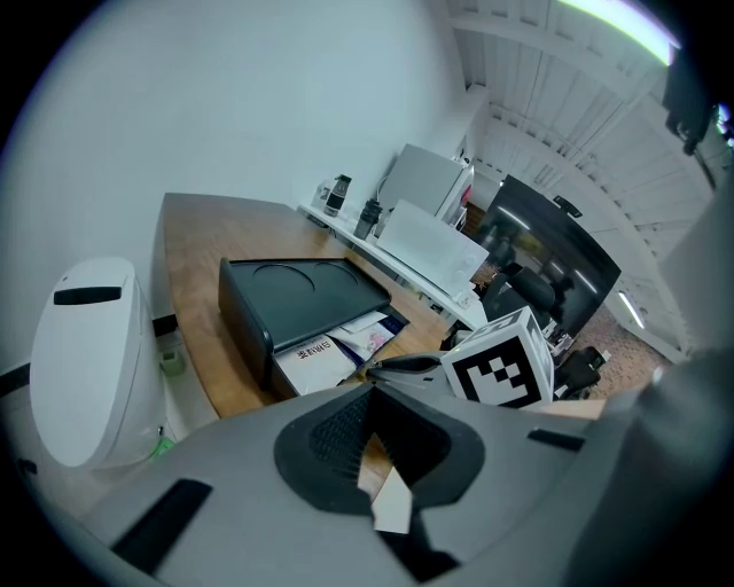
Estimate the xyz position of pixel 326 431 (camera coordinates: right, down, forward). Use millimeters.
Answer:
(-18, 56, 61)

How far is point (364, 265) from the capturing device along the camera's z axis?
0.63 meters

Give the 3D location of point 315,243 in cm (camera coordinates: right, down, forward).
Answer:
(-19.0, -18.7, 58.6)

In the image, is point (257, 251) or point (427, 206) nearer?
point (257, 251)

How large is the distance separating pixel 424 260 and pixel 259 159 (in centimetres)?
87.0

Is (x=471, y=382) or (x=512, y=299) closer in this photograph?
(x=471, y=382)

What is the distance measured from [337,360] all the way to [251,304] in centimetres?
10.7

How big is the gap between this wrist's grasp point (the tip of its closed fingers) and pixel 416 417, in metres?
0.04

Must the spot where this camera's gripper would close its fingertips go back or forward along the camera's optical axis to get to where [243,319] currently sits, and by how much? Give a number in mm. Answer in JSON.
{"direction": "forward", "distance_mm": 39}

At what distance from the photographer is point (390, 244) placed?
0.79 meters

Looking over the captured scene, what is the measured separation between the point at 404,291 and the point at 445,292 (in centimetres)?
26.9

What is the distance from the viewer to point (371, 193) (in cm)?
130.8

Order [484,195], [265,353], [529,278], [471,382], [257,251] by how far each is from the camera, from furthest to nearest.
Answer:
[484,195]
[529,278]
[257,251]
[265,353]
[471,382]

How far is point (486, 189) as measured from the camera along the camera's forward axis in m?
3.07

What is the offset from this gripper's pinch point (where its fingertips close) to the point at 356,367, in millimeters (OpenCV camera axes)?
(-24, 29, 82)

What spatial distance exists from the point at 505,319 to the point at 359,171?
1.31 metres

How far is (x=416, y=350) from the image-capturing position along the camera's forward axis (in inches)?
14.16

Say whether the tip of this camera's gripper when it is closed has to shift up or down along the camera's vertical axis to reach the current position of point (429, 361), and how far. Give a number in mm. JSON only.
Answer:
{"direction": "down", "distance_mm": 29}

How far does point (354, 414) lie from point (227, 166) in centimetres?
92.1

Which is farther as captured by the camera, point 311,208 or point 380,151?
point 380,151

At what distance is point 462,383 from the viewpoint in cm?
11.3

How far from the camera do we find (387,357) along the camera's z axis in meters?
0.30

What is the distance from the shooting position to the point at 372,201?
2.440 ft

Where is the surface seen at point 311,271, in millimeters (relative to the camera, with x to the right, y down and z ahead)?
(-94, -41, 272)

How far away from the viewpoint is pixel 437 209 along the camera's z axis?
43.21 inches

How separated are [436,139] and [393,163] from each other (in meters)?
0.75

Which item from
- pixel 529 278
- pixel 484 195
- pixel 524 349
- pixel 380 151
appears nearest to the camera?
pixel 524 349
